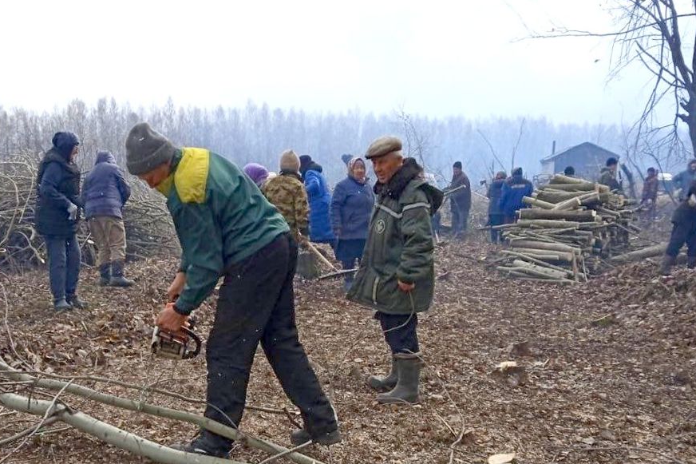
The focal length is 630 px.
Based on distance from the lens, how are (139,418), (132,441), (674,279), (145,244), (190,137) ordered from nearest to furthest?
(132,441), (139,418), (674,279), (145,244), (190,137)

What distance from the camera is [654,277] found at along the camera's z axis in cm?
1014

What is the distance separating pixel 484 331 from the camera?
7680 mm

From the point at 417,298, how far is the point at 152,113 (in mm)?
78346

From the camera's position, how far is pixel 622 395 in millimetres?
5306

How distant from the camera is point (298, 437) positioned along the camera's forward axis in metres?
3.77

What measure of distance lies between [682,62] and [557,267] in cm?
784

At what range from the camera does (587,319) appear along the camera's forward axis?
8.49m

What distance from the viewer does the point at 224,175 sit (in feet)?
11.0

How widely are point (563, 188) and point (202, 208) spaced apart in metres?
11.2

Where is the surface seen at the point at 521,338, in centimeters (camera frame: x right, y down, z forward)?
(204, 124, 740)

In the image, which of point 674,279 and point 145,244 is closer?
point 674,279

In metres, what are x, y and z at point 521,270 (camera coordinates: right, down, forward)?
(3.22, 0.71, 11.69)

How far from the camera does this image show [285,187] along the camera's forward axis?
306 inches

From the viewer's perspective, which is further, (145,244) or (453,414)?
(145,244)

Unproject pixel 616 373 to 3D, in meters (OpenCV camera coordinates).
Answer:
(2.56, 1.34, 6.00)

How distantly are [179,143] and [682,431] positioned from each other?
2491 inches

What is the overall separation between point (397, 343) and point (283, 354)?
126 centimetres

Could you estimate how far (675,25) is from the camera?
1552cm

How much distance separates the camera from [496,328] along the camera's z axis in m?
7.88

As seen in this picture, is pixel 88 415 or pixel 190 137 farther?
pixel 190 137

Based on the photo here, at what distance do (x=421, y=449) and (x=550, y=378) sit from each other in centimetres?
231

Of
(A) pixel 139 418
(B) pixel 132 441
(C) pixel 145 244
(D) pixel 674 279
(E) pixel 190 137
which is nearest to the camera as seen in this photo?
(B) pixel 132 441
